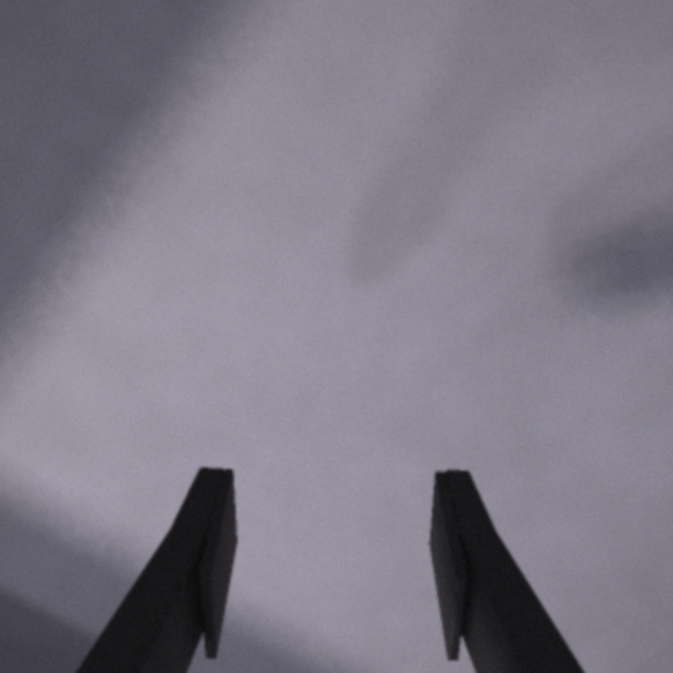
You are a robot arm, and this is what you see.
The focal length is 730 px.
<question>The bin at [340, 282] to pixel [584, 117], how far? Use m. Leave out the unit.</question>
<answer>0.071</answer>
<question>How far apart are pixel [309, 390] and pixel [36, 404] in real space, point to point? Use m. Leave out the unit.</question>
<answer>0.074</answer>
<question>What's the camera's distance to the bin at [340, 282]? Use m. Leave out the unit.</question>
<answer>0.187</answer>
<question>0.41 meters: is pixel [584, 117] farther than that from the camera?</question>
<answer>no</answer>
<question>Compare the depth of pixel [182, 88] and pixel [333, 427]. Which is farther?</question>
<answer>pixel [333, 427]</answer>
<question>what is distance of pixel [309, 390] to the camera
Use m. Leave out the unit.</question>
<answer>0.201</answer>
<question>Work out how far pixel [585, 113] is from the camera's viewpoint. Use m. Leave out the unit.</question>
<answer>0.171</answer>
